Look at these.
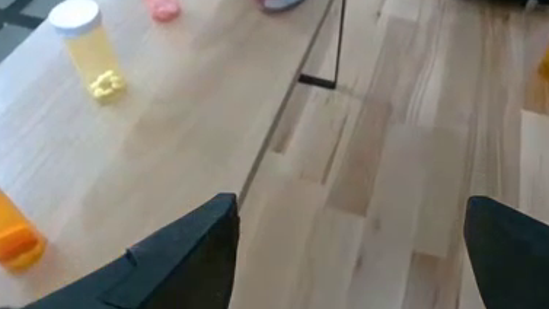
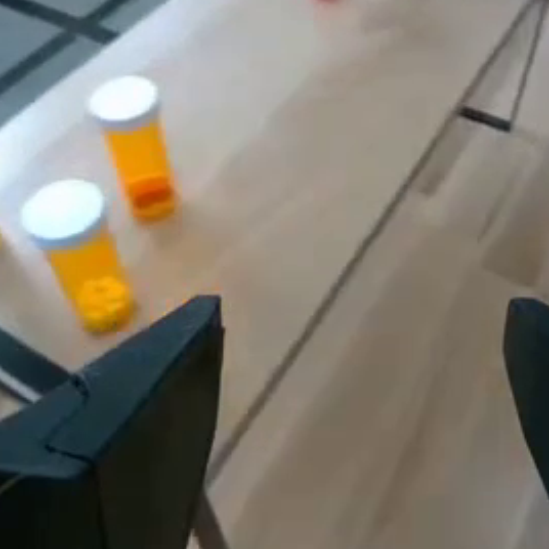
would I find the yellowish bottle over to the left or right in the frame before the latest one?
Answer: left
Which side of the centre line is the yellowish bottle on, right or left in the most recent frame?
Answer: left
